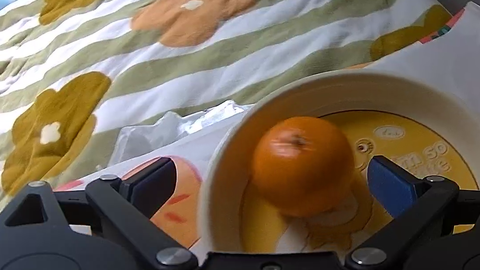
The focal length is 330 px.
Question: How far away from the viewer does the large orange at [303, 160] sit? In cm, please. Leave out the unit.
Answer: 17.5

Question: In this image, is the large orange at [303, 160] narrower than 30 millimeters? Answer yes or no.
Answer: No

